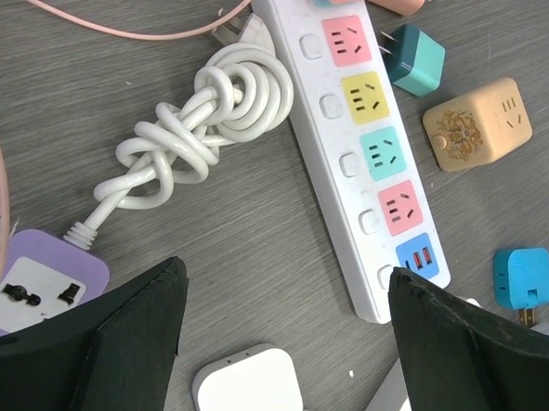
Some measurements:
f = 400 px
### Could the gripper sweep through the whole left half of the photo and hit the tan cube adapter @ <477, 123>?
no

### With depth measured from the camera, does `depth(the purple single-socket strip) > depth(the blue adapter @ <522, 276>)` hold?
no

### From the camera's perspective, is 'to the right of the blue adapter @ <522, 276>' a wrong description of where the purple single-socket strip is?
yes

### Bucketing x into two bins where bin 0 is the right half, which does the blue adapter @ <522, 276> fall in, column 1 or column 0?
column 0

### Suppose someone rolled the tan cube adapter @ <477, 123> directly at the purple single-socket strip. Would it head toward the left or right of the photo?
left

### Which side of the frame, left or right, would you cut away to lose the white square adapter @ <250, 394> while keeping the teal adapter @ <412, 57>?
left

